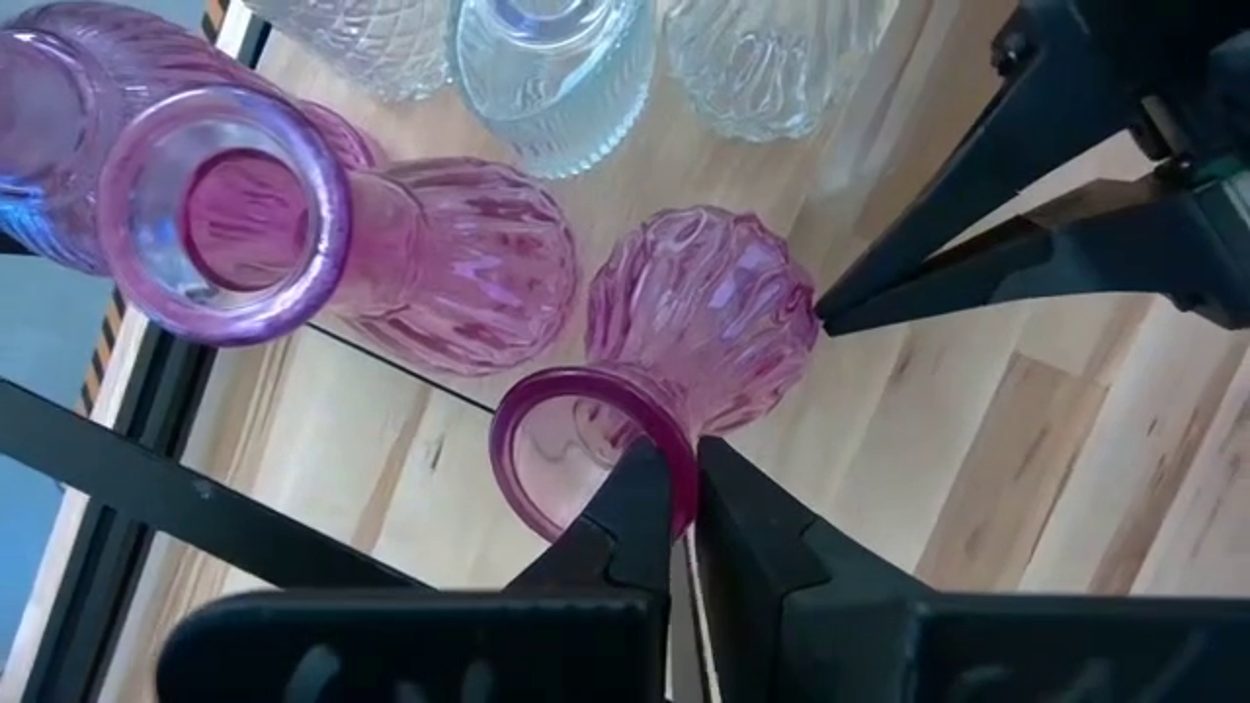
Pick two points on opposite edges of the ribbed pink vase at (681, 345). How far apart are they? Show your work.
True size: about 8.7 cm
Edge pixels: (539, 533), (768, 232)
Size in the image = sqrt((768 - 539)^2 + (533 - 232)^2) = 378 px
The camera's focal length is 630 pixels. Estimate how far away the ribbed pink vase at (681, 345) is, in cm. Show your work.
Distance = focal length * true size / size in the image = 630 * 8.7 / 378 = 14.5 cm
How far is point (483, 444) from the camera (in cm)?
27.4
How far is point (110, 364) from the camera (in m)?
0.27
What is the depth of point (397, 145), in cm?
22.3
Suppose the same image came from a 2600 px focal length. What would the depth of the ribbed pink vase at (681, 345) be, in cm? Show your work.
Distance = focal length * true size / size in the image = 2600 * 8.7 / 378 = 59.8 cm
